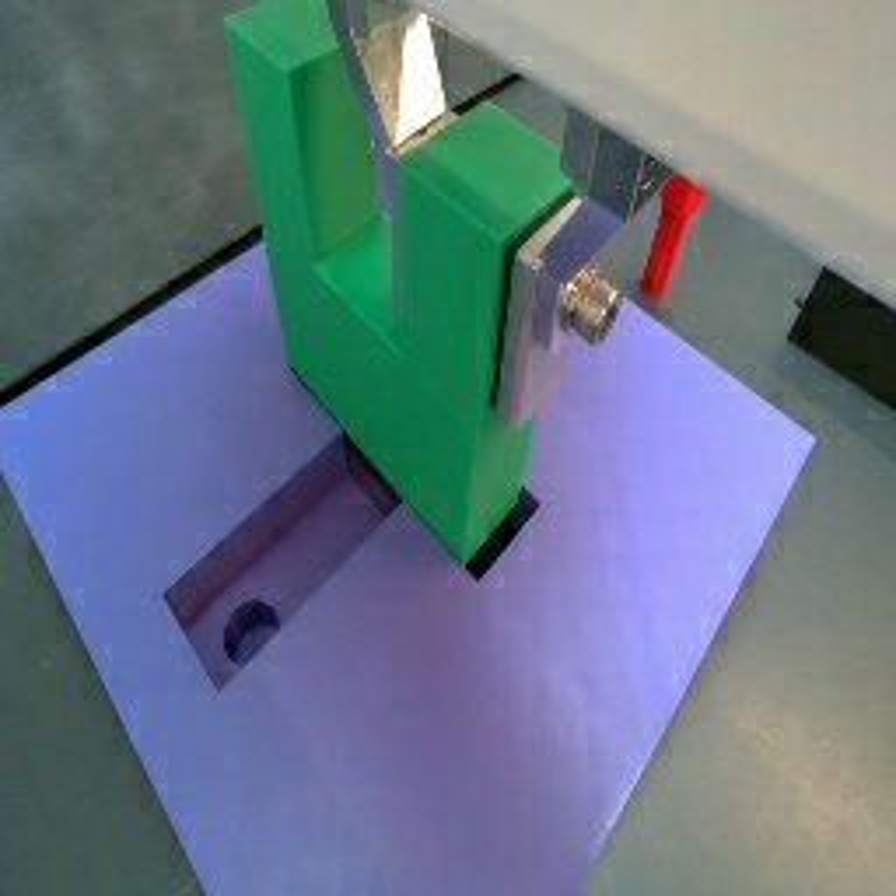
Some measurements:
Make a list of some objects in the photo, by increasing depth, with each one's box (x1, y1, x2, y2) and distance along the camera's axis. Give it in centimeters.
purple square board: [0, 248, 812, 896], 15.8 cm
red plastic peg: [640, 175, 704, 298], 29.7 cm

